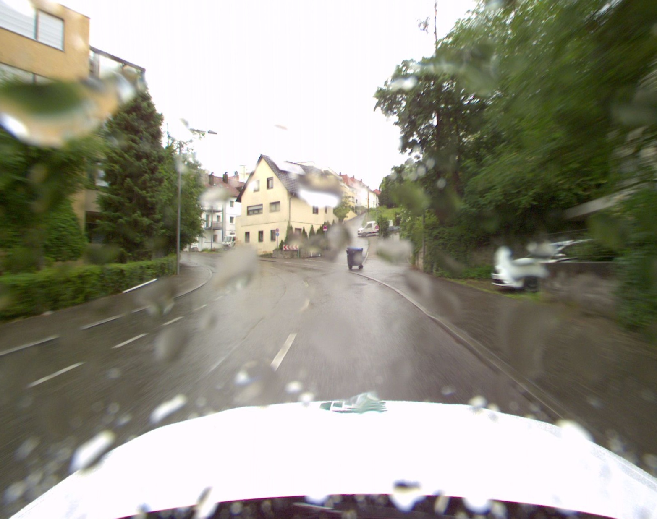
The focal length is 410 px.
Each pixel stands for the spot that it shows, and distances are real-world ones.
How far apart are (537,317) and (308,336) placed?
14.8 feet

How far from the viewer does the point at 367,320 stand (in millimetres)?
8675

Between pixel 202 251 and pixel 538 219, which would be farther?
pixel 202 251

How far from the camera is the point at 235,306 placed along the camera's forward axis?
447 inches

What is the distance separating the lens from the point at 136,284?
51.7 feet

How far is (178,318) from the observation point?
966cm

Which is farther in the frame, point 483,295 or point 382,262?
point 382,262

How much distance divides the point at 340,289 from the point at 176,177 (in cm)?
1519

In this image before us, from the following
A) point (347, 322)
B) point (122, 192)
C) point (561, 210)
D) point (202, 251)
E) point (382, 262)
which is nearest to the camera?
point (347, 322)

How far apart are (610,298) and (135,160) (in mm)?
17806

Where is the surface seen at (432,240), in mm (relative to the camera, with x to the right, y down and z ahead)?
(4926, -914, 18932)

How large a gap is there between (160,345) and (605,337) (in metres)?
7.08

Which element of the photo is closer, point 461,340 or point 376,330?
point 461,340

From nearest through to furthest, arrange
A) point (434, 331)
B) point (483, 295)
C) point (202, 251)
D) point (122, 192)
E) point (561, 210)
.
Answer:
point (434, 331), point (483, 295), point (561, 210), point (122, 192), point (202, 251)

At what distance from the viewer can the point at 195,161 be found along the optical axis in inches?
1222

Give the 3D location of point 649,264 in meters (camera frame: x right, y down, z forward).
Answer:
(4.69, 0.06, 5.74)

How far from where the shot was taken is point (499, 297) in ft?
36.8

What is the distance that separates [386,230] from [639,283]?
5537 cm

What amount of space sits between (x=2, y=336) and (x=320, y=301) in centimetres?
730

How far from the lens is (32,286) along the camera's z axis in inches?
372

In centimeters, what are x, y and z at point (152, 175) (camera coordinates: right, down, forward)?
(-764, -364, 1800)

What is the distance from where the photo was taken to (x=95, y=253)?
18368 mm

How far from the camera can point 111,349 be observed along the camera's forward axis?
267 inches
